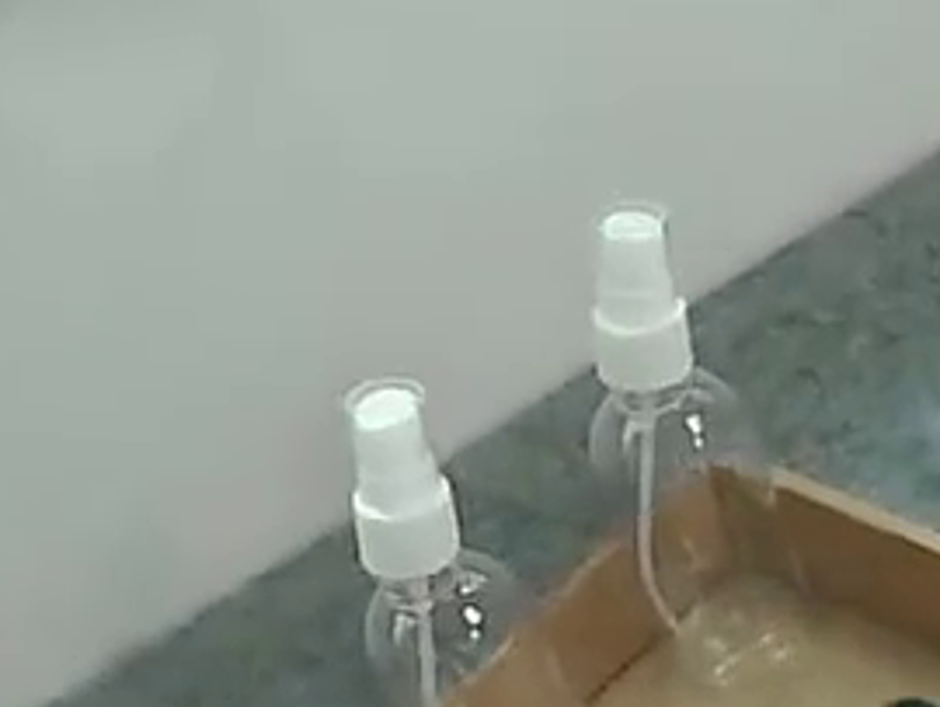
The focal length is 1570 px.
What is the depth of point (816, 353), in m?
0.530
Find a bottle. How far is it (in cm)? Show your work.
Position in the image: (673, 426)
Endpoints: (597, 480), (745, 418)
Size in pixels = √((745 - 597)² + (480 - 418)²) = 160 px
Actual size ≈ 4.2 cm
Depth = focal length × actual size / size in pixels = 1570 × 4.2 / 160 = 41.2 cm
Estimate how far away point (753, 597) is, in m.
0.455
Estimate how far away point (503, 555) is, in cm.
50.8
